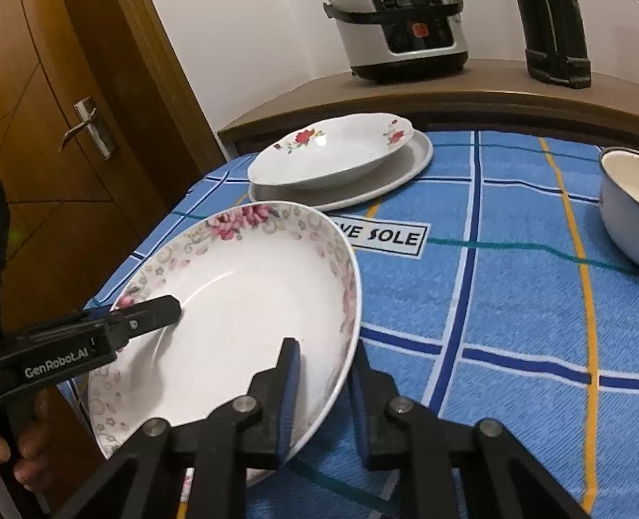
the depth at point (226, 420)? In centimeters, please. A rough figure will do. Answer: 7
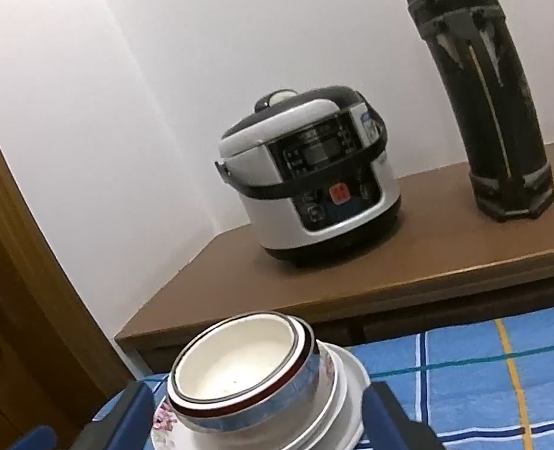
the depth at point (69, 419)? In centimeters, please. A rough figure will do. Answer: 56
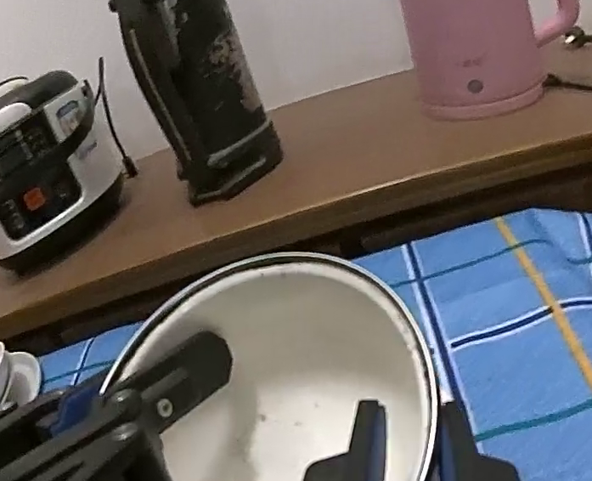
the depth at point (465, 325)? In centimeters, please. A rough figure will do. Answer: 33
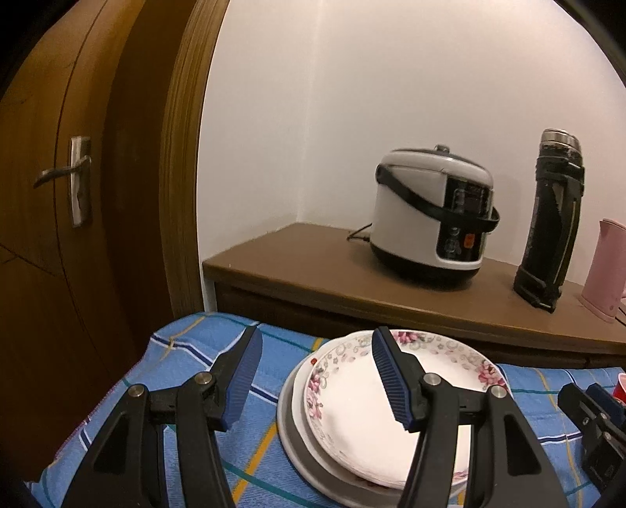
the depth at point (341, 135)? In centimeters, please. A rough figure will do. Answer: 59
